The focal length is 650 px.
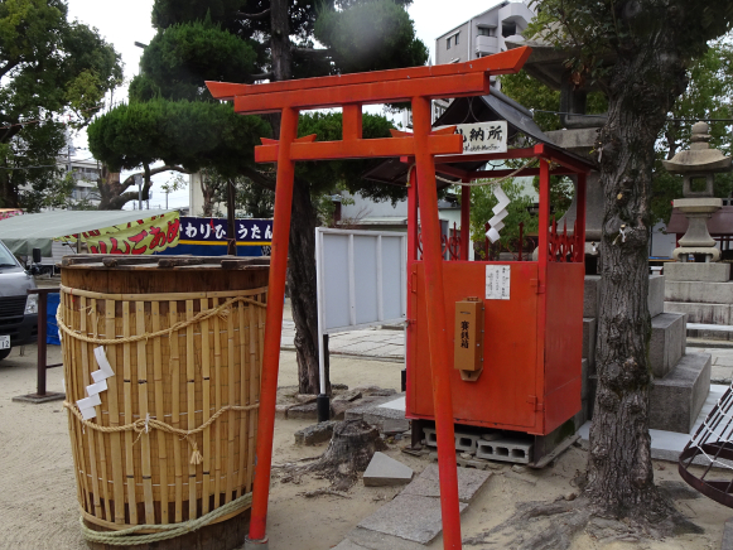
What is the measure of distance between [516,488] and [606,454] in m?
0.82

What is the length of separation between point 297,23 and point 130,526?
5.93 metres

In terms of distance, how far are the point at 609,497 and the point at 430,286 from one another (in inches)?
77.2

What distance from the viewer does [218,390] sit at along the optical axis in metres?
3.37

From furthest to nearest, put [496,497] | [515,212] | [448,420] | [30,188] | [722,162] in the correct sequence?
[30,188], [515,212], [722,162], [496,497], [448,420]

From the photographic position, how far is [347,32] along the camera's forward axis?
658cm

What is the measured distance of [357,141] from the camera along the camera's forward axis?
3231 millimetres

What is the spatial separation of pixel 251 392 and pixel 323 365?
7.89ft

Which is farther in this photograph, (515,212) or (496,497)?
(515,212)

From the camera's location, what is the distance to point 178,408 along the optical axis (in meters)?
3.27

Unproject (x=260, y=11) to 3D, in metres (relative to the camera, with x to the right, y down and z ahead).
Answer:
(-1.15, -2.87, 7.35)

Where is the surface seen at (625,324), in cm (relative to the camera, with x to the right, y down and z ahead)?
(157, 30, 386)

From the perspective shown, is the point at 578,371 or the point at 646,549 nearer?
the point at 646,549

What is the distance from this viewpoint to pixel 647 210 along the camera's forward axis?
3909 millimetres

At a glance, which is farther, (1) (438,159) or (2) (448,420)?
(1) (438,159)

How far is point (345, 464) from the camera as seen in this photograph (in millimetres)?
4822

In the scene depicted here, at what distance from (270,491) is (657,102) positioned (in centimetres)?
357

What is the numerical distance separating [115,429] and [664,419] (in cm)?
456

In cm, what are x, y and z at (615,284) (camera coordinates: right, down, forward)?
(152, 6, 391)

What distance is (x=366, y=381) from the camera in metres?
8.22

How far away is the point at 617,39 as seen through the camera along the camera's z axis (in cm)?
402

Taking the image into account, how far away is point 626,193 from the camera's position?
3.87 metres

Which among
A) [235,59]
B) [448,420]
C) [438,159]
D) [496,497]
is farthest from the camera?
[235,59]
